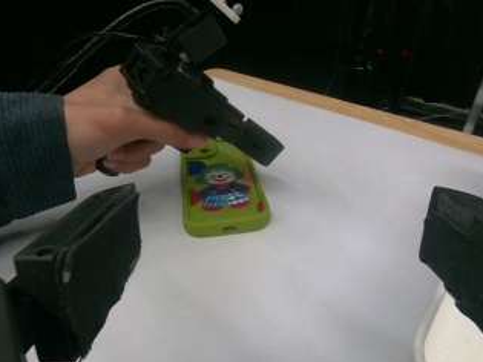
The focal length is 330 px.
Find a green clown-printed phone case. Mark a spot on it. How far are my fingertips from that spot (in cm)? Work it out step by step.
Where the fingertips would meet: at (272, 208), depth ≈ 11.2 cm
Green clown-printed phone case: at (224, 194), depth ≈ 31.2 cm
Forward = object depth - fingertip depth = 31.2 - 11.2 = 20.0 cm
Right of the fingertips ≈ -2.9 cm
Down from the fingertips ≈ 0.1 cm
Total distance = sqrt(forward^2 + right^2 + down^2) = sqrt(20.0^2 + (-2.9)^2 + 0.1^2) = 20.2 cm
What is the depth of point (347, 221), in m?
0.293
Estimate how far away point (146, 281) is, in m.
0.245
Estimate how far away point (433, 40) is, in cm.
187.2
